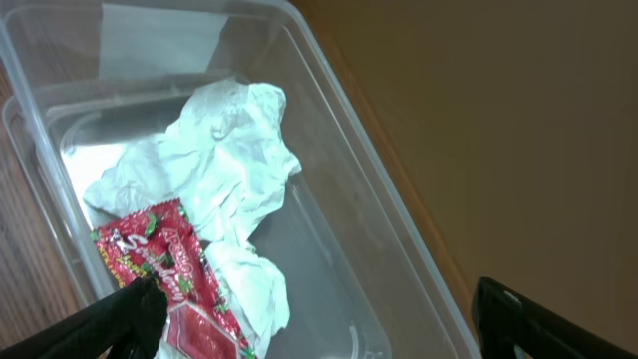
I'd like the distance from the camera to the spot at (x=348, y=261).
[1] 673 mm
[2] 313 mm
2

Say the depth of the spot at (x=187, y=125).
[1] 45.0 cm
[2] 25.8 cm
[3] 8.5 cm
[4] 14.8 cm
2

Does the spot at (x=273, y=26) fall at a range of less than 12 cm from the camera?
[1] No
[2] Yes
1

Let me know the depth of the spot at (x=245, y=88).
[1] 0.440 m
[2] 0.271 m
2

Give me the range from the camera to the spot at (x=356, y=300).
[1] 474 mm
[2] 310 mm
2

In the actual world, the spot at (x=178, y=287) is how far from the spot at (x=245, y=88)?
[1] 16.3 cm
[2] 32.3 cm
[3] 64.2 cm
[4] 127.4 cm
1

